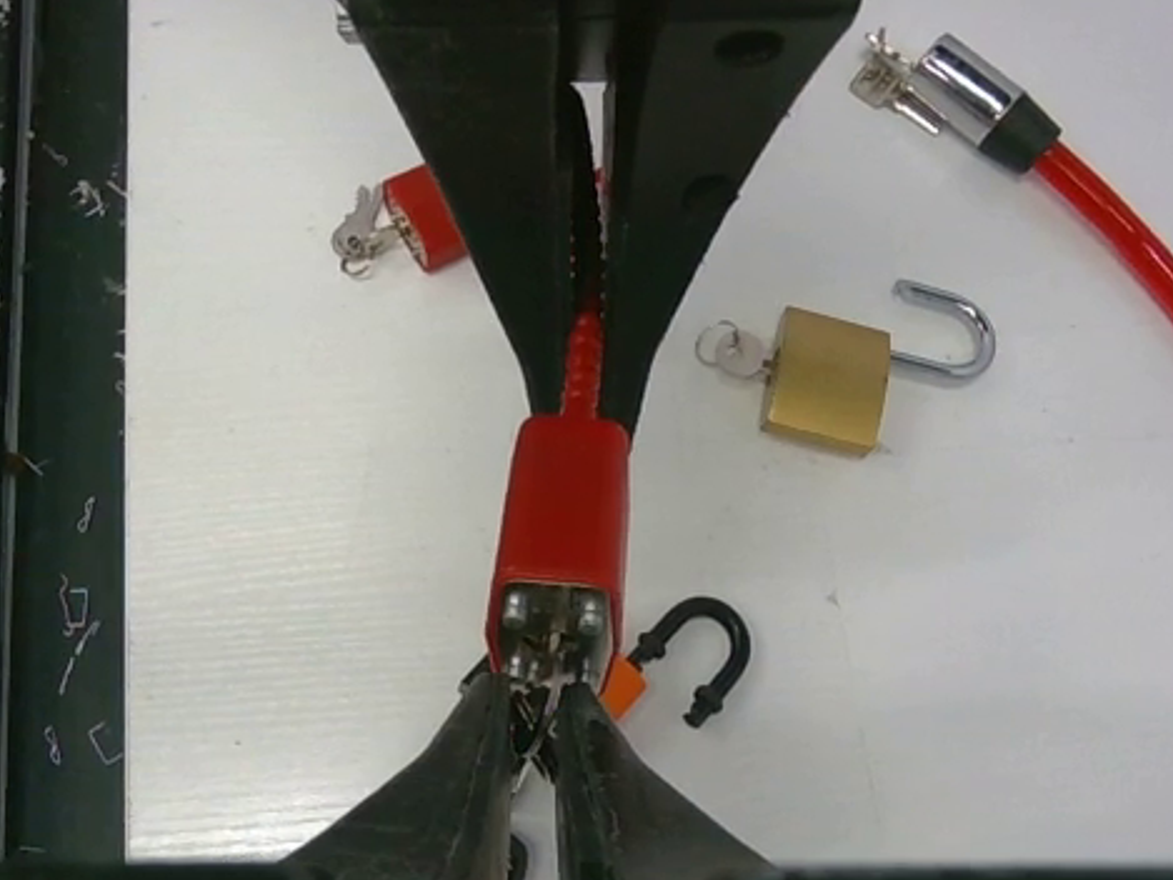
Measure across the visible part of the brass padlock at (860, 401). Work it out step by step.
Actual size: about 4.9 cm
Endpoints: (841, 320), (872, 449)
Apparent size = sqrt((872 - 841)^2 + (449 - 320)^2) = 133 px
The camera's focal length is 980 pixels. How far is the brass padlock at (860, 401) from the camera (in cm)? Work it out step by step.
Distance from the camera = focal length * actual size / apparent size = 980 * 4.9 / 133 = 36.1 cm
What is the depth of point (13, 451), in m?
0.341
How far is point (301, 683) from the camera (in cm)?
31.6
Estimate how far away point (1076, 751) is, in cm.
33.3
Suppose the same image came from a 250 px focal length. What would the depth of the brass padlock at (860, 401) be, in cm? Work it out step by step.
Distance from the camera = focal length * actual size / apparent size = 250 * 4.9 / 133 = 9.2 cm
